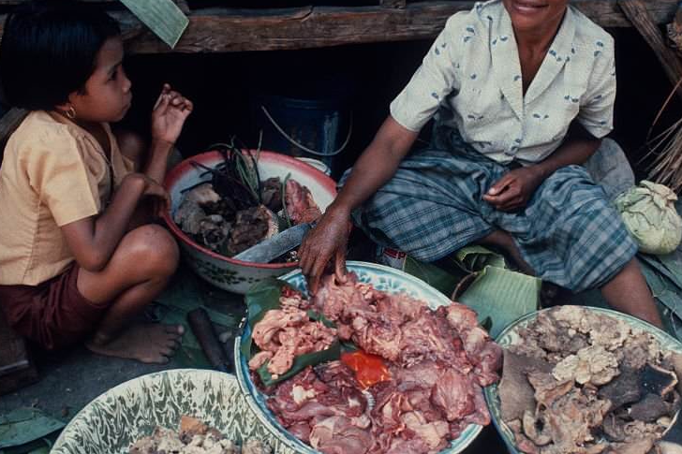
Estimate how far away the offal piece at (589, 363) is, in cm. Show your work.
Opposite edges: (552, 369), (618, 369)
Actual size ≈ 20.5 cm
Size in the image = 618 − 552 = 66 px
Focal length ≈ 770 px
Distance from the camera = focal length × actual size / size in the image = 770 × 20.5 / 66 = 239.2 cm
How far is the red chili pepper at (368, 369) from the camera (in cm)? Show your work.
Opposite edges: (347, 351), (374, 386)
Actual size ≈ 14.2 cm
Size in the image = √((374 − 347)² + (386 − 351)²) = 44 px
Distance from the camera = focal length × actual size / size in the image = 770 × 14.2 / 44 = 248.5 cm
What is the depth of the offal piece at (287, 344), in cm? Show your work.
Opposite edges: (251, 340), (338, 340)
Actual size ≈ 26.8 cm
Size in the image = 338 − 251 = 87 px
Distance from the camera = focal length × actual size / size in the image = 770 × 26.8 / 87 = 237.2 cm
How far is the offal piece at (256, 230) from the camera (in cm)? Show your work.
Opposite edges: (226, 245), (281, 212)
Actual size ≈ 25.7 cm
Size in the image = √((281 − 226)² + (245 − 212)²) = 64 px
Distance from the camera = focal length × actual size / size in the image = 770 × 25.7 / 64 = 309.2 cm
